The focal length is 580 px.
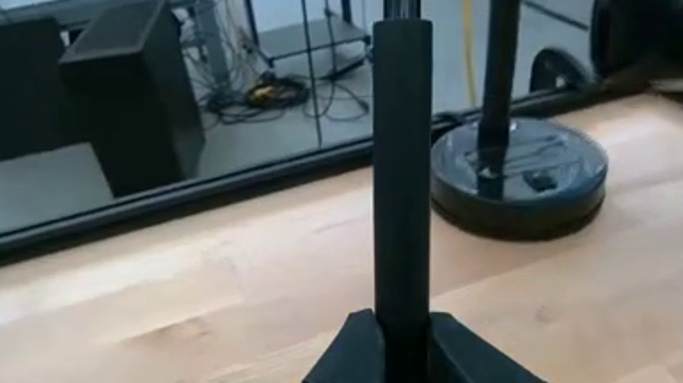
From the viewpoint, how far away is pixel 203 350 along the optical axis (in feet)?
1.07

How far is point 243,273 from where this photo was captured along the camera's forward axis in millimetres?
380

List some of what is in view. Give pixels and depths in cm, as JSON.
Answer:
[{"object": "black pen", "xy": [398, 156], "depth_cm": 9.7}]

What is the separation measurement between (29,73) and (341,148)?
7.428ft

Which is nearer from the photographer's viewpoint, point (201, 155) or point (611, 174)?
point (611, 174)

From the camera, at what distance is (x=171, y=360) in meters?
0.32

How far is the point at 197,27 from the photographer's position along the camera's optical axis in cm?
261.7

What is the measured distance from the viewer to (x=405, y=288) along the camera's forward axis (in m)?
0.10

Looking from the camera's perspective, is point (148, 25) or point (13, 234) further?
point (148, 25)

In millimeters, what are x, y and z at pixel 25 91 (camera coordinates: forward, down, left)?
(2347, -399, 1268)

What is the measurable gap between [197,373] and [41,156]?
2.46m

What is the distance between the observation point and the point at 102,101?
174.7 centimetres

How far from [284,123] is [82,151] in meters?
0.86

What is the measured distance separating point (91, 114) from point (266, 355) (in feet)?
5.39

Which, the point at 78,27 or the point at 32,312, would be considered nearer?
the point at 32,312

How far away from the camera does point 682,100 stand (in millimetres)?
519

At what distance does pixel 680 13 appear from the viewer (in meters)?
0.26

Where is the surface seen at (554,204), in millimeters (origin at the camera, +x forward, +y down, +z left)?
(371, 9, -138)
